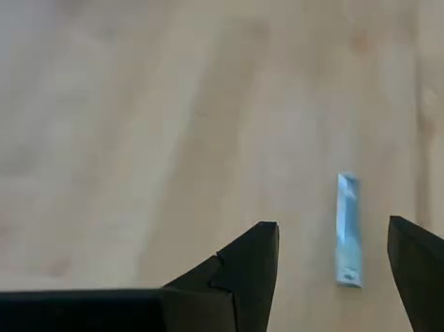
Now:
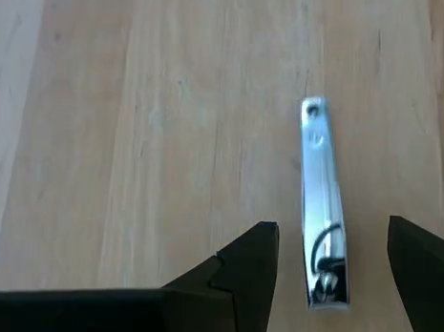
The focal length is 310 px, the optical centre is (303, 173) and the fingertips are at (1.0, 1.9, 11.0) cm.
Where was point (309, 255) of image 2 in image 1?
[338, 262]
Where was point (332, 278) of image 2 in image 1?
[355, 273]
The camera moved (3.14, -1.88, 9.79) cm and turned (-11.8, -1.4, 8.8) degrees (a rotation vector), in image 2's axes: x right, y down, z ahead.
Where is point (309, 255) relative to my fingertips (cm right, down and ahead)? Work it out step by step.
Same point in image 1: (338, 262)
Lens distortion: small
Corrected for the turn = (338, 262) rotated by (11.8, 1.4, -8.8) degrees = (352, 190)
Disparity in y = 190 - 255 = -65 px
Pixels from centre = 190 - 173 = 17 px
Depth = (focal length * move down - pixels from centre * move ahead) / disparity = (310 * (-1.88) - 17 * 9.79) / (-65) = (-582.8 - 166.43) / (-65) = -749.23 / (-65) = 11.5 cm
Right of the camera = (x - centre x) * depth / focal length = (309 - 303) * 11.5 / 310 = 0.2 cm
Down from the camera = (y - centre y) * depth / focal length = (255 - 173) * 11.5 / 310 = 3.0 cm
From the fingertips = (right, down, depth) - fingertips = (0.2, 3.0, 11.5) - (1.0, 1.9, 11.0) = (-0.8, 1.1, 0.5) cm
Between the fingers? maybe
